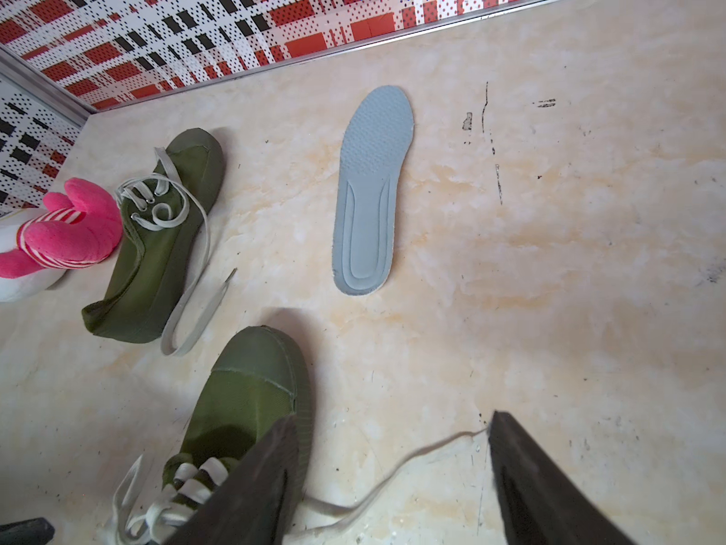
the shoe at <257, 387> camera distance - 247 millimetres
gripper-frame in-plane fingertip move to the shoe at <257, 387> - 108 millimetres to the left / 102 millimetres down
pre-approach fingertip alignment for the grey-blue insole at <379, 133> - 15 millimetres to the left / 60 millimetres up
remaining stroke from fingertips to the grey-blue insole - 323 millimetres
